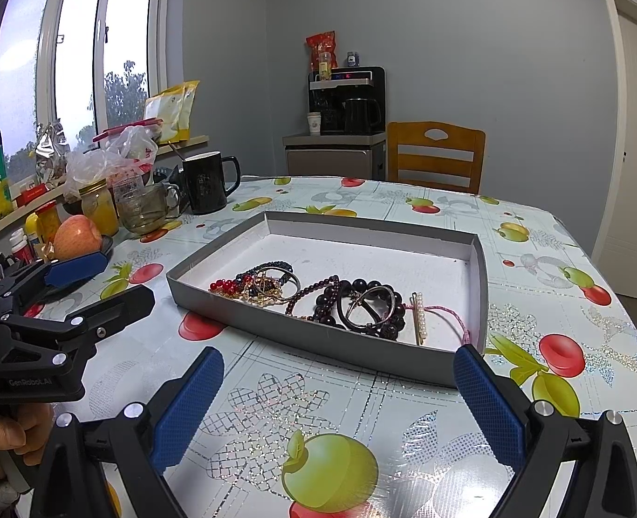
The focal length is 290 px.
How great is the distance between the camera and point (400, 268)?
308 millimetres

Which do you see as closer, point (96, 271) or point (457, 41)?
point (96, 271)

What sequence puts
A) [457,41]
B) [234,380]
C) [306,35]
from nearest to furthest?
[234,380] < [457,41] < [306,35]

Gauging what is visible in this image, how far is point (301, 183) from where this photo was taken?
2.176ft

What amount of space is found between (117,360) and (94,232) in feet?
0.884

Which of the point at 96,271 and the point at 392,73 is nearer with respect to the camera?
the point at 96,271

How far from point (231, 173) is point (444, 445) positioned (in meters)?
1.448

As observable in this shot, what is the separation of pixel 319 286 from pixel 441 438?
7.32 inches

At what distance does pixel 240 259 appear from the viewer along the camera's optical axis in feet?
1.175

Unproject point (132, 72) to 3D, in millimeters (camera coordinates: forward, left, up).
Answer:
(2315, 2239, 2213)

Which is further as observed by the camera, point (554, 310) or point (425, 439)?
point (554, 310)

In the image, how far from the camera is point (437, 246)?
319 millimetres

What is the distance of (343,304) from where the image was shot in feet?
0.866

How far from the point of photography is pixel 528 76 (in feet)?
2.837

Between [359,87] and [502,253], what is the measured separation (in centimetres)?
117.6

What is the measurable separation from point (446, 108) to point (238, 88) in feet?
3.402

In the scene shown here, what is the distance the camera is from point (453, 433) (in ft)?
0.457

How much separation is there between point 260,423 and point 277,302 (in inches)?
5.06

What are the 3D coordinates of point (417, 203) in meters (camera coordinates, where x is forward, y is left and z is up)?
(0.512, -0.186, 0.105)

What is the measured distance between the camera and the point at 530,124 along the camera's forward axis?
974mm

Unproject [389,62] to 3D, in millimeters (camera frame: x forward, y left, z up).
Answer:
(1139, -332, 970)

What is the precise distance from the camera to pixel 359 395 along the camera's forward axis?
0.580 feet

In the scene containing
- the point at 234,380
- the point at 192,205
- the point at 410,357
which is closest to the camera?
the point at 410,357
